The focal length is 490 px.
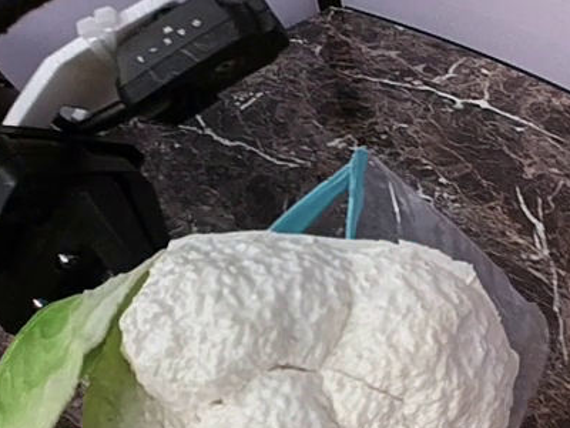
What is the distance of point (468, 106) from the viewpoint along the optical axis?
19.45 inches

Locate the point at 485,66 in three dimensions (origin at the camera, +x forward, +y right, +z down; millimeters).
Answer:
(539, 240, -180)

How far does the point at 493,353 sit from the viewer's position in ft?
0.266

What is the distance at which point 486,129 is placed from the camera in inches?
18.19

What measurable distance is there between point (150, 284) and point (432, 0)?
659 mm

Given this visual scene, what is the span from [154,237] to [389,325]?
0.108 metres

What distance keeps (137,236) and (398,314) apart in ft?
0.333

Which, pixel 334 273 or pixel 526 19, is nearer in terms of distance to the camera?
pixel 334 273

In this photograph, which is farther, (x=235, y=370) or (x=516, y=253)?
(x=516, y=253)

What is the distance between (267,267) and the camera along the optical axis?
0.267 ft

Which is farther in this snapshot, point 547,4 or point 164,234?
point 547,4

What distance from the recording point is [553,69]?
50.9 cm

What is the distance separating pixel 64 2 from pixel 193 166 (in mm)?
297

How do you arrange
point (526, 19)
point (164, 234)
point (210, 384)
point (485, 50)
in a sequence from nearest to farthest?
point (210, 384), point (164, 234), point (526, 19), point (485, 50)

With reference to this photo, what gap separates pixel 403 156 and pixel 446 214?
8.5cm

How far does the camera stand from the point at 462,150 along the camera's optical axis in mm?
449

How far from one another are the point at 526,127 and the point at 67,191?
1.469 ft

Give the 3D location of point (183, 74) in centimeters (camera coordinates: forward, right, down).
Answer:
(13.8, -3.0, -4.1)

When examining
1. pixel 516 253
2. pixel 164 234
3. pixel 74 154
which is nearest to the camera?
pixel 74 154

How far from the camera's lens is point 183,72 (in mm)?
138

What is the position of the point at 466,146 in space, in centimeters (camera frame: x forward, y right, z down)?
(45.3, 17.7, -6.7)

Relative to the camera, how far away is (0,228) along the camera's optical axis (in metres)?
0.138

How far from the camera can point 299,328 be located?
77 mm
